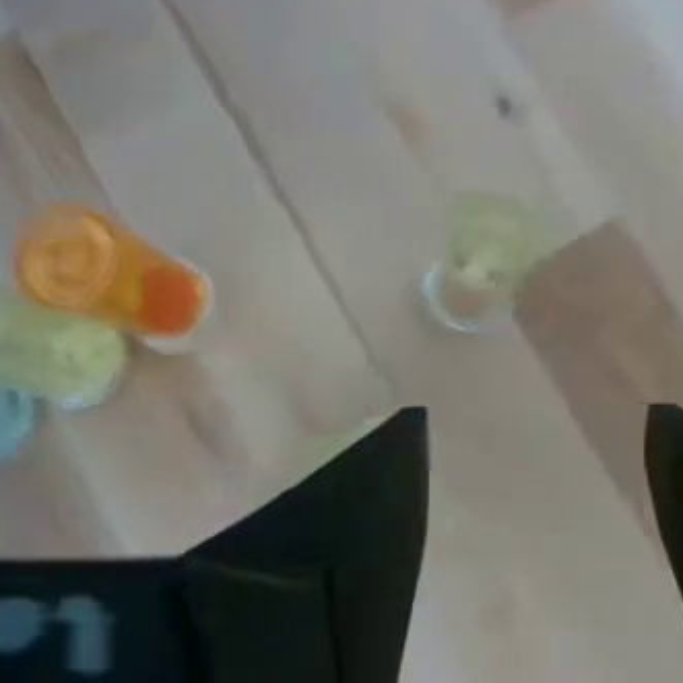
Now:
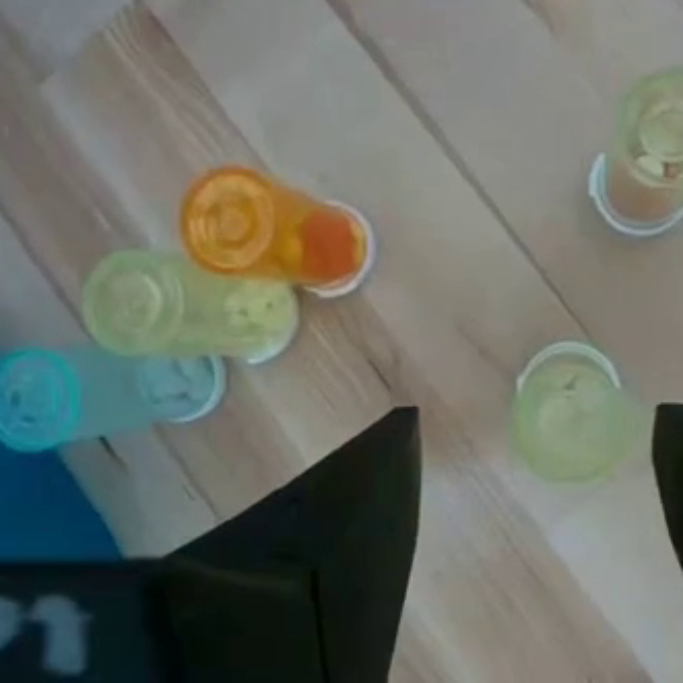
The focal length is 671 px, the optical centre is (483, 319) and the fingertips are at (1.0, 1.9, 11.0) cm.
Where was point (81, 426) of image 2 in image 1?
out of view
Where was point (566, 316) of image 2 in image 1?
[391, 396]
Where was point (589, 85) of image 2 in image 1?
[436, 195]
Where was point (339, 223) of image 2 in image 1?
[183, 279]
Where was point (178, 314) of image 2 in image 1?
out of view
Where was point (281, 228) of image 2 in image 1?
[122, 273]
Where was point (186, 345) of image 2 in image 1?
out of view
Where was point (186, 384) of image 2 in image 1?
out of view
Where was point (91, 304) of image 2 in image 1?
out of view
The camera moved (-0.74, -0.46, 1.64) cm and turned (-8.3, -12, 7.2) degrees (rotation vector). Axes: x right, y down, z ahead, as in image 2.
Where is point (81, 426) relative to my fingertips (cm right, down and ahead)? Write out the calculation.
Same point in image 1: out of view, so can't triangulate
Depth ≈ 14.8 cm
Right of the camera = (x − centre x) × depth / focal length = (81 − 483) × 14.8 / 671 = -8.9 cm
Down from the camera = (y − centre y) × depth / focal length = (426 − 319) × 14.8 / 671 = 2.4 cm
Offset = (right, down, depth) − fingertips = (-8.9, 2.4, 14.8) − (1.0, 1.9, 11.0) = (-9.9, 0.5, 3.8) cm
Between the fingers? no
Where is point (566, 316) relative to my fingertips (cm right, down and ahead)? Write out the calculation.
Same point in image 1: (391, 396)
Lens distortion: small
Without the rotation = (391, 396) rotated by (8.3, 12, -7.2) degrees = (536, 300)
Disparity in x = 536 − 566 = -30 px
Pixels from centre = 536 − 483 = 53 px
Depth = (focal length × move right − pixels from centre × move ahead) / disparity = (671 × (-0.74) − 53 × 1.64) / (-30) = (-496.54 − 86.92) / (-30) = -583.46 / (-30) = 19.4 cm
Right of the camera = (x − centre x) × depth / focal length = (566 − 483) × 19.4 / 671 = 2.4 cm
Down from the camera = (y − centre y) × depth / focal length = (316 − 319) × 19.4 / 671 = -0.1 cm
Offset = (right, down, depth) − fingertips = (2.4, -0.1, 19.4) − (1.0, 1.9, 11.0) = (1.4, -2.0, 8.4) cm
Between the fingers? no
